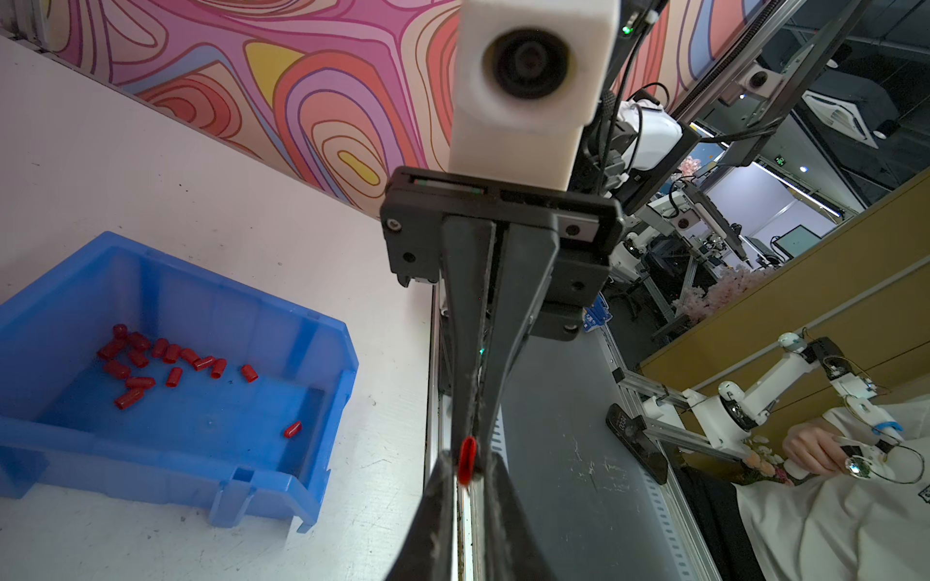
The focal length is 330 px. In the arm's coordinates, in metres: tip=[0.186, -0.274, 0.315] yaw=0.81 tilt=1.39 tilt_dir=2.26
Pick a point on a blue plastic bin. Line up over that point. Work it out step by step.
Blue plastic bin: at (143, 451)
Going straight down, the gripper lands at: (467, 469)
Offset right in the image ≈ -0.117 m
Offset up in the image ≈ 0.056 m
Image right, in the arm's axes = (cos(yaw), sin(yaw)) = (cos(0.81), sin(0.81)) = (0.689, 0.724)
Image up, in the arm's axes = (-sin(yaw), cos(yaw)) = (-0.724, 0.689)
Move = offset right × image right + offset up × image up = -0.117 × (0.689, 0.724) + 0.056 × (-0.724, 0.689) = (-0.121, -0.046) m
Target = tip + move = (0.186, -0.274) + (-0.121, -0.046) = (0.065, -0.320) m
Length of the move = √((-0.121)² + (-0.046)²) = 0.129 m
Lined up before moving (within 0.02 m)? 0.129 ≥ 0.02, so no
